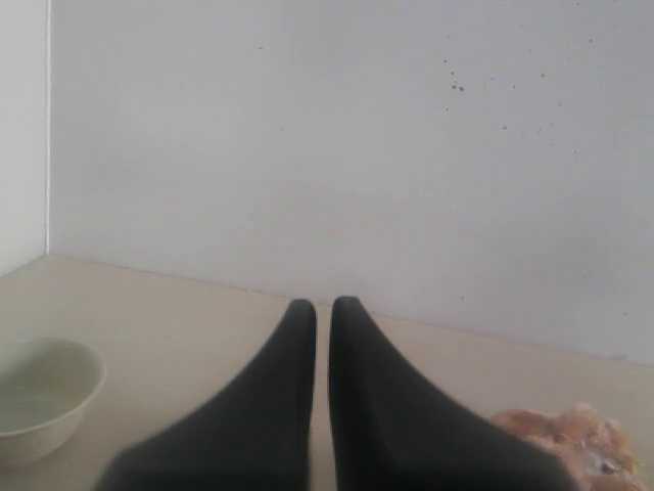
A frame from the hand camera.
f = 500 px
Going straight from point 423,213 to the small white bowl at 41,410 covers 464 mm.
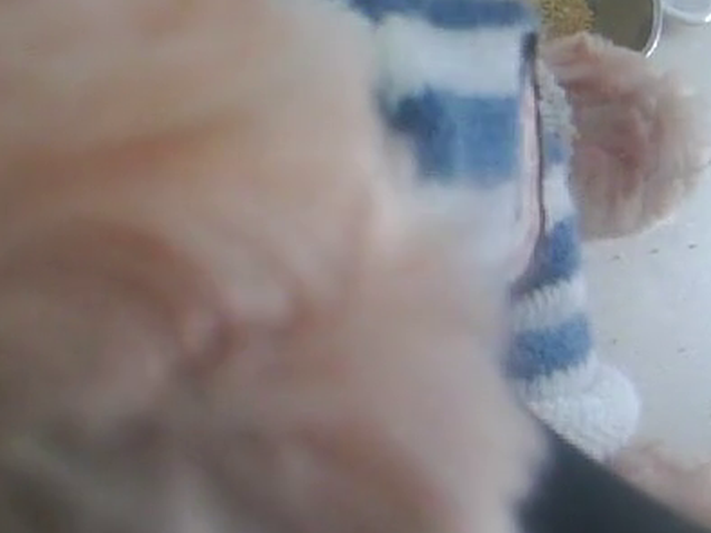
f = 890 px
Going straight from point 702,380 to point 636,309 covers 38 mm.
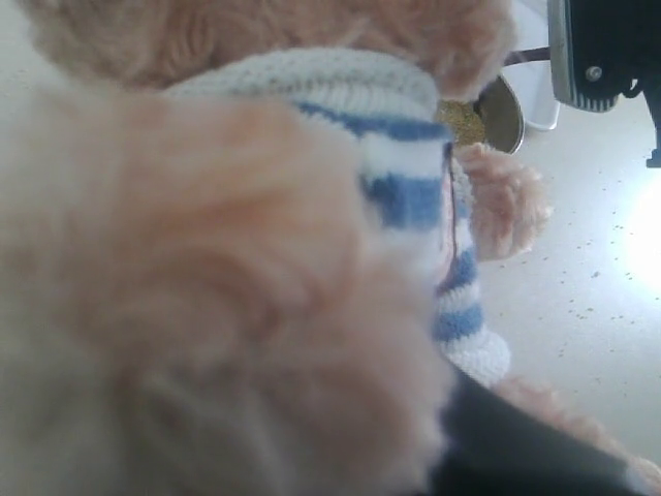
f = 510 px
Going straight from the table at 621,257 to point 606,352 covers 104 mm.
